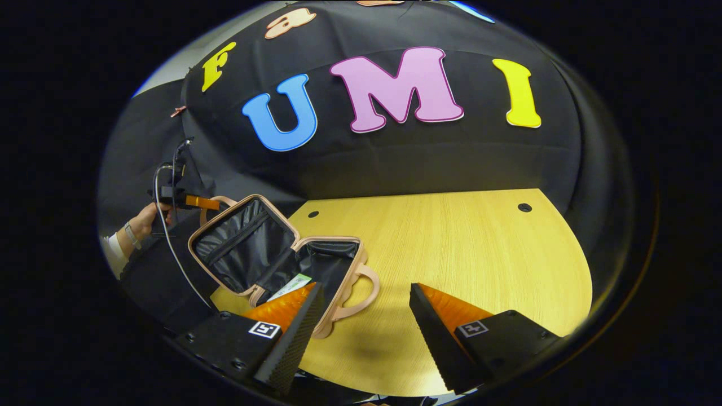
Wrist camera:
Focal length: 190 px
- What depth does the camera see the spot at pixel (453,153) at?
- 52.8 centimeters.
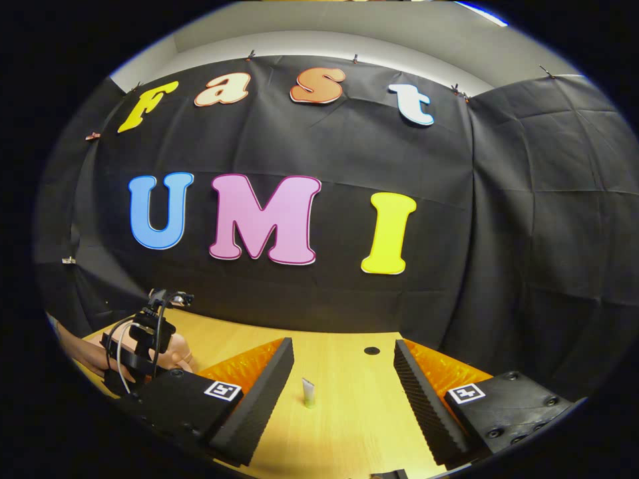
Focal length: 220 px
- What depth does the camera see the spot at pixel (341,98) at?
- 64.0 centimeters.
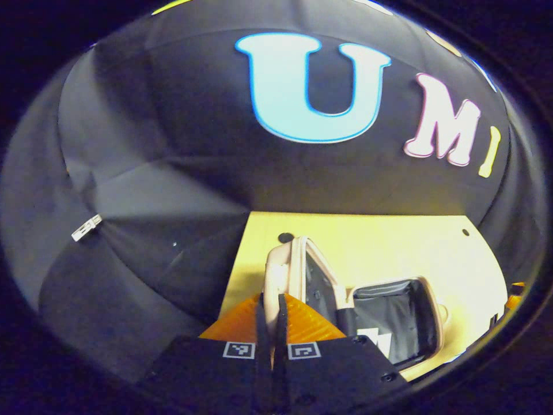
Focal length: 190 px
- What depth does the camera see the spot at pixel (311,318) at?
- 9.4 centimeters.
